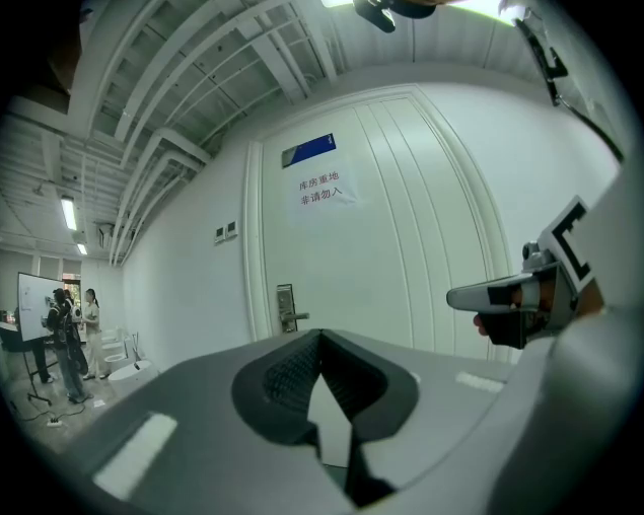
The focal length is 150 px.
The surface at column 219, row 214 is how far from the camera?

835 millimetres

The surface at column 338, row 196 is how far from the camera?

589 millimetres

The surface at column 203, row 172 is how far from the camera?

1022 millimetres

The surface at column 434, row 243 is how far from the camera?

457 millimetres

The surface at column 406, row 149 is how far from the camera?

514 millimetres

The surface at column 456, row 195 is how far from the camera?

438 millimetres

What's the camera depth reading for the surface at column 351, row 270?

542 millimetres

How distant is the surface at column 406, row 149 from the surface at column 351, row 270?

555 millimetres

